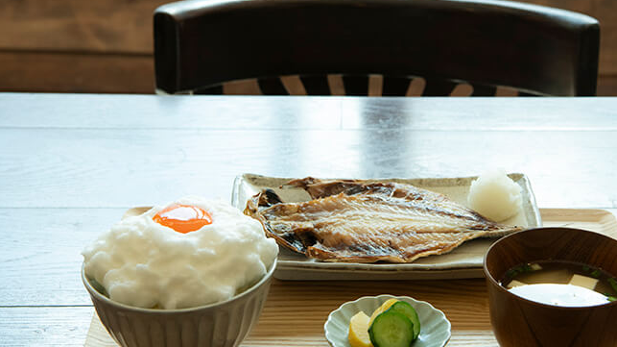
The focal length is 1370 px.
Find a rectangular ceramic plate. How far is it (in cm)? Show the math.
Position in the image: (391, 271)
Edge pixels: (232, 202), (540, 225)
Size in pixels = √((540 − 232)² + (225 − 202)²) = 309 px
Actual size ≈ 21.7 cm
Depth = focal length × actual size ÷ size in pixels = 1370 × 21.7 ÷ 309 = 96.2 cm
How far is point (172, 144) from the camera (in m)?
1.189
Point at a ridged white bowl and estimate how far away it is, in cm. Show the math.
Position in the image: (181, 330)
Edge pixels: (110, 334), (256, 322)
Size in pixels = √((256 − 110)² + (334 − 322)²) = 146 px
Actual size ≈ 8.8 cm
Depth = focal length × actual size ÷ size in pixels = 1370 × 8.8 ÷ 146 = 82.6 cm
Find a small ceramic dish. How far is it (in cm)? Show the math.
Position in the image: (367, 306)
Edge pixels: (325, 329), (449, 334)
Size in pixels = √((449 − 325)² + (334 − 329)²) = 124 px
Actual size ≈ 8.1 cm
Depth = focal length × actual size ÷ size in pixels = 1370 × 8.1 ÷ 124 = 89.5 cm
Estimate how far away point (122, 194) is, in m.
1.089
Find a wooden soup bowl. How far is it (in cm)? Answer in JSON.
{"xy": [558, 325], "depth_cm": 82.1}
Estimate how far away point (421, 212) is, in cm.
100.5
